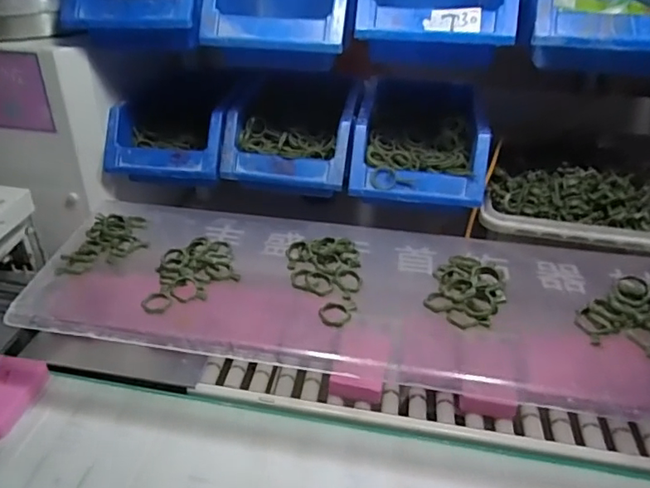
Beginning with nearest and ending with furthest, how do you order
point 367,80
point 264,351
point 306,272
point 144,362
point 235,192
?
point 264,351, point 306,272, point 144,362, point 367,80, point 235,192

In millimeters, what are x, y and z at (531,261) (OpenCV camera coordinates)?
(175, 14, 468)

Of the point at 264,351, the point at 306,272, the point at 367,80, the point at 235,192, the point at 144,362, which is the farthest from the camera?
the point at 235,192

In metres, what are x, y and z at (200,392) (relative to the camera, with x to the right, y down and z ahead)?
(-0.109, 0.130, 0.462)

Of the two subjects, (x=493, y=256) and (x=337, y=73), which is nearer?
(x=493, y=256)

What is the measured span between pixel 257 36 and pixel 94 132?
0.663 ft

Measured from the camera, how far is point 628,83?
0.592 meters

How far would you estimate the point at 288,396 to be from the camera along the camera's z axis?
0.469m

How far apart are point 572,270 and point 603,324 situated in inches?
2.70

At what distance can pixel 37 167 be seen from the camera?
0.533 metres

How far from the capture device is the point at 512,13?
1.365 feet

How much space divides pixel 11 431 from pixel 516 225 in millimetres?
457

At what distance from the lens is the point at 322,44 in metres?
0.440

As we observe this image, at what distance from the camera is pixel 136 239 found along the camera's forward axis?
46.4 cm

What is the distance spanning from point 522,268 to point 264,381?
0.244 m

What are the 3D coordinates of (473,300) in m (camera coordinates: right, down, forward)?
(0.110, 0.042, 0.406)

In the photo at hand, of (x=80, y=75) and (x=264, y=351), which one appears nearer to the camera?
(x=264, y=351)

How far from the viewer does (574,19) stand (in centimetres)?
41.6

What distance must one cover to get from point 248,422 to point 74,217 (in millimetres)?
302

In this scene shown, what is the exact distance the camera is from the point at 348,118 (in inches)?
20.31

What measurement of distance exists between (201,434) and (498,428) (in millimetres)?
243

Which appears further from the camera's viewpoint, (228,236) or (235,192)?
(235,192)

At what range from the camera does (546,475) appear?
0.406 m
